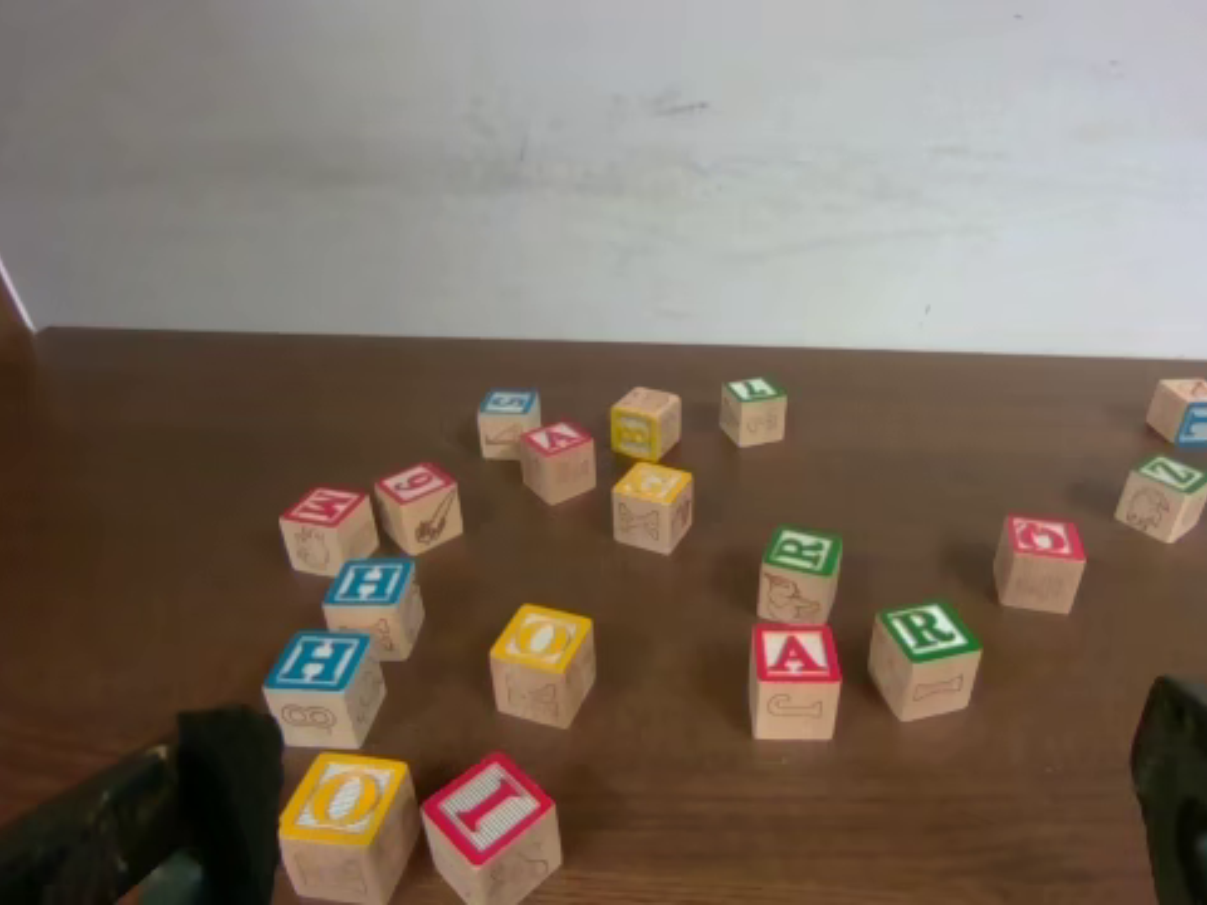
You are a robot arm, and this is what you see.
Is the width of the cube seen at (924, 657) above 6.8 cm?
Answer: No.
